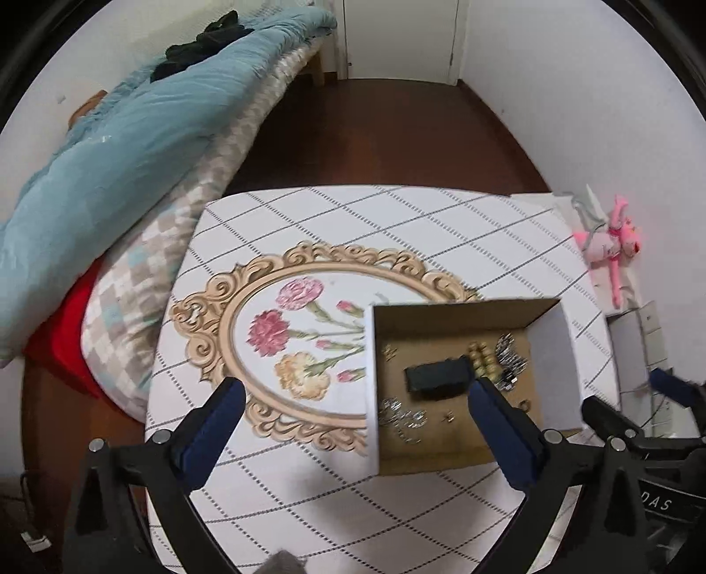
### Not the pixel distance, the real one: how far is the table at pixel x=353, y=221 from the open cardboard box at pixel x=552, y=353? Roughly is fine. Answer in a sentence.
The real-world distance between the table at pixel x=353, y=221 and the open cardboard box at pixel x=552, y=353 is approximately 27 cm.

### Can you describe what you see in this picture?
I see an open cardboard box holding jewellery-like items and a dark block on a table with a floral-patterned cover, with a bed and a door in the background.

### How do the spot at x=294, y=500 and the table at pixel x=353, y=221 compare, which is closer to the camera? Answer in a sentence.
Between the spot at x=294, y=500 and the table at pixel x=353, y=221, the one closer to the camera is the spot at x=294, y=500.

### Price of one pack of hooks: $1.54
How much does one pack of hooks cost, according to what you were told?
One pack of hooks costs $1.54.

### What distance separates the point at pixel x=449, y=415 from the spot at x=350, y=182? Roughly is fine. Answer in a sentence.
The estimated distance from the spot at x=350, y=182 to the point at pixel x=449, y=415 is 96 cm.

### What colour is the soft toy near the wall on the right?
Bright pink

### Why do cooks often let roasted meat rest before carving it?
Resting helps the meat hold on to its juices when it is cut.

